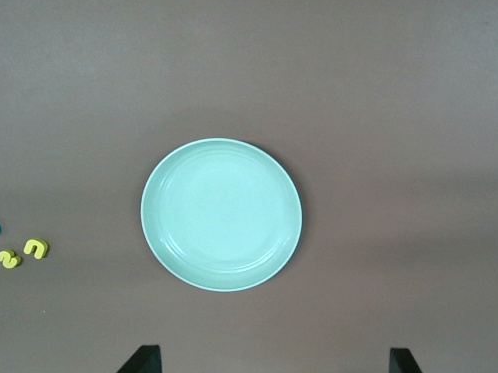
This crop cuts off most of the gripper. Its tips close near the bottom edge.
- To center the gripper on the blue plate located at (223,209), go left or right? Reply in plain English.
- Should be left.
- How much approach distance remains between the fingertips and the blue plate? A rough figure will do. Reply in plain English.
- About 342 mm along the axis.
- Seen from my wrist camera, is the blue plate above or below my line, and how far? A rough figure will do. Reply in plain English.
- A correction of 28 mm up.
